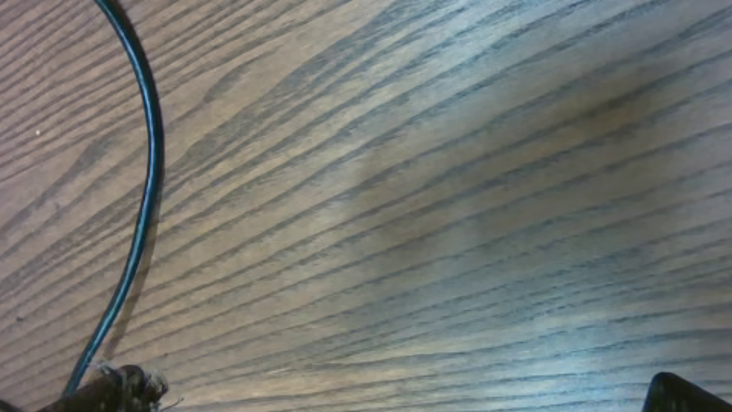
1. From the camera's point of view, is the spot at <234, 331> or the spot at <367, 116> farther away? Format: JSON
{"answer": "spot at <234, 331>"}
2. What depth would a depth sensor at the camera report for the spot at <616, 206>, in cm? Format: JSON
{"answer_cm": 14.8}
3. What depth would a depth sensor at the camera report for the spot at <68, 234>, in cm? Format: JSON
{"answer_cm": 23.7}
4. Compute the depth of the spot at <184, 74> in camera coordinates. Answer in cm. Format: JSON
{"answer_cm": 19.2}
